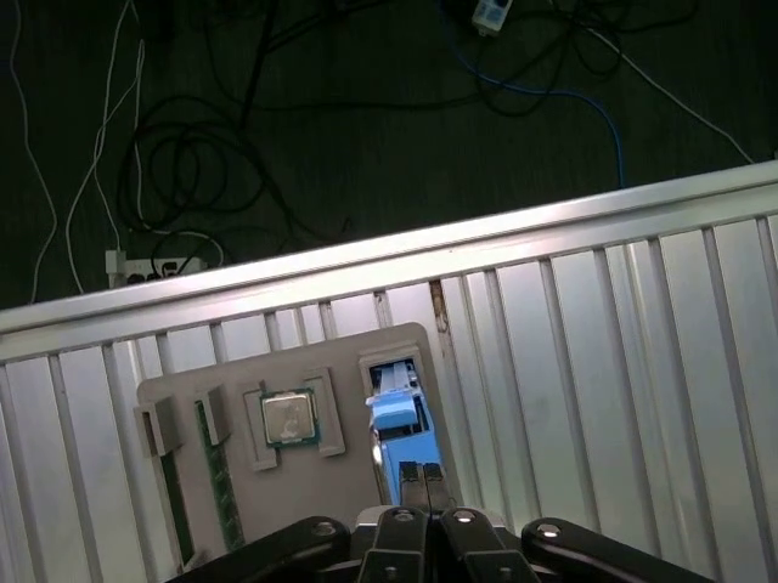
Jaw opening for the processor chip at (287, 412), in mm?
Approx. 35 millimeters.
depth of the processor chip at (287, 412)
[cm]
Approx. 32.4 centimeters.
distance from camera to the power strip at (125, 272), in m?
Approx. 1.166 meters.
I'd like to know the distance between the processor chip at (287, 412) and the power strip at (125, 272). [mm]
Approx. 1029 millimeters.
